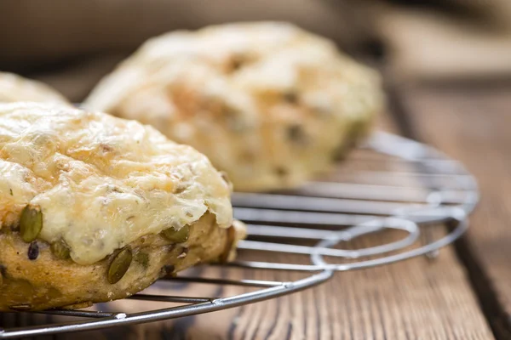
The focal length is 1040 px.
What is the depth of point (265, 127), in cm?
43.0
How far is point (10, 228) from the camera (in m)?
0.27
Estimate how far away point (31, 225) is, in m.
0.27
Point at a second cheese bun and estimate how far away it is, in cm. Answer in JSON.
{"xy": [249, 99], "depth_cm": 43.4}
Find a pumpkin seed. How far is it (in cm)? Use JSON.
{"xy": [119, 265], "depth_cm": 28.3}
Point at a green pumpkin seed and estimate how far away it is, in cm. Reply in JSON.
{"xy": [31, 223], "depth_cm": 27.0}
